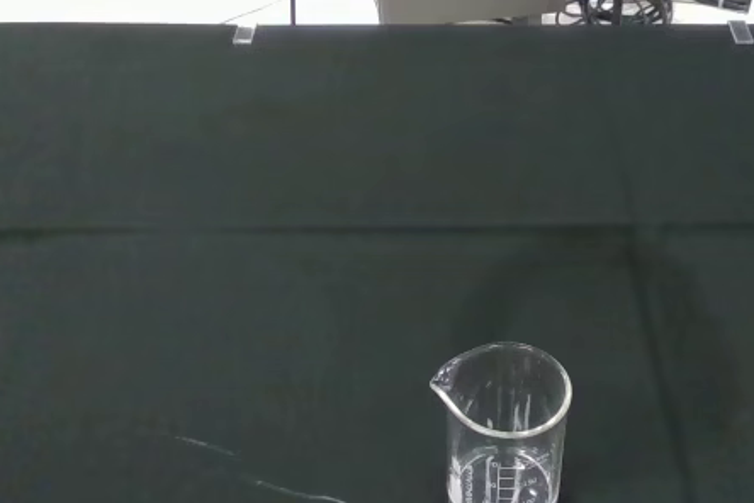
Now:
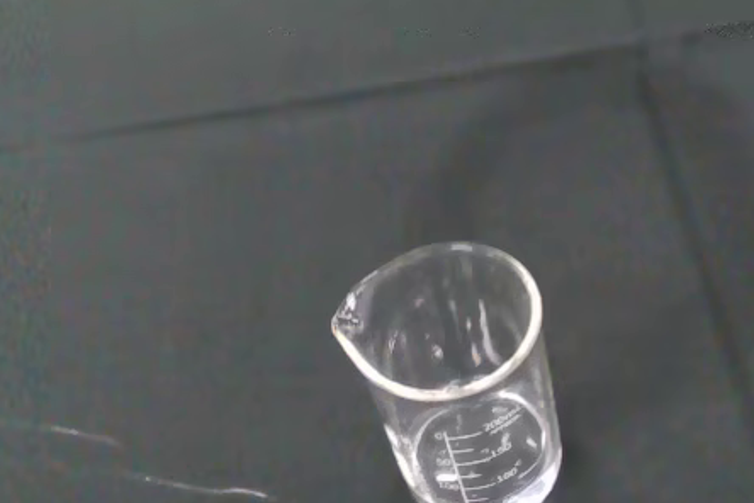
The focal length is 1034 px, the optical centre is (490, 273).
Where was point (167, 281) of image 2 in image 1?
[272, 345]
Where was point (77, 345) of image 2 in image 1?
[204, 382]
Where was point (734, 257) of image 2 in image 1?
[686, 385]
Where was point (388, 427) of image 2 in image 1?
[453, 457]
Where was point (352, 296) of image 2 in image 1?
[444, 368]
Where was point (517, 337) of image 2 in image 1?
[546, 411]
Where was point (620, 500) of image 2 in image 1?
out of view
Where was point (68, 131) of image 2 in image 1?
[193, 223]
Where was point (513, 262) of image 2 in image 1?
[556, 362]
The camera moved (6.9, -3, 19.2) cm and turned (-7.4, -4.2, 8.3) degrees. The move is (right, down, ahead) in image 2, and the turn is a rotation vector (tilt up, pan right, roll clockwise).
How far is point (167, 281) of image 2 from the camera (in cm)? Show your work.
Match in image 1: (272, 345)
Lens distortion: small
Corrected for the turn = (272, 345) rotated by (7.4, 4.2, -8.3) degrees = (353, 236)
Parallax in x = 353 − 167 = 186 px
Pixels from centre = 353 − 490 = -137 px
Depth = (focal length × move right − pixels from centre × move ahead) ÷ parallax = (1034 × 6.9 − (-137) × 19.2) ÷ 186 = (7134.6 − (-2630.4)) ÷ 186 = 9765 ÷ 186 = 52.5 cm
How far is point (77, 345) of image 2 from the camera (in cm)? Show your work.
Match in image 1: (204, 382)
Lens distortion: small
Corrected for the turn = (204, 382) rotated by (7.4, 4.2, -8.3) degrees = (294, 281)
Parallax in x = 294 − 77 = 217 px
Pixels from centre = 294 − 490 = -196 px
Depth = (focal length × move right − pixels from centre × move ahead) ÷ parallax = (1034 × 6.9 − (-196) × 19.2) ÷ 217 = (7134.6 − (-3763.2)) ÷ 217 = 10897.8 ÷ 217 = 50.2 cm
